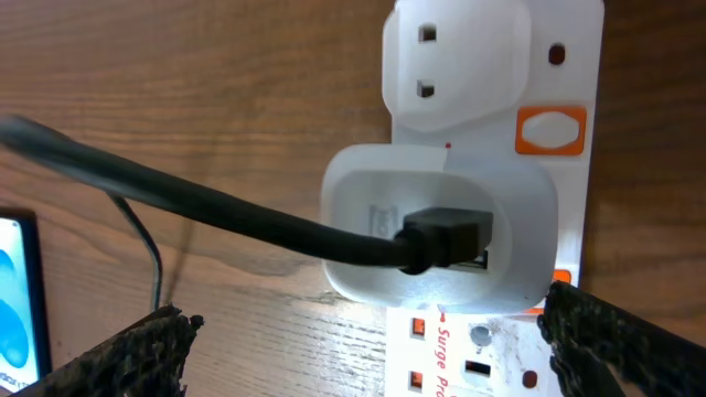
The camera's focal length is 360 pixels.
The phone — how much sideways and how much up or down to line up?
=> Left: 26.7 cm, down: 17.5 cm.
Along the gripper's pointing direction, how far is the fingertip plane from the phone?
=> 13.5 cm.
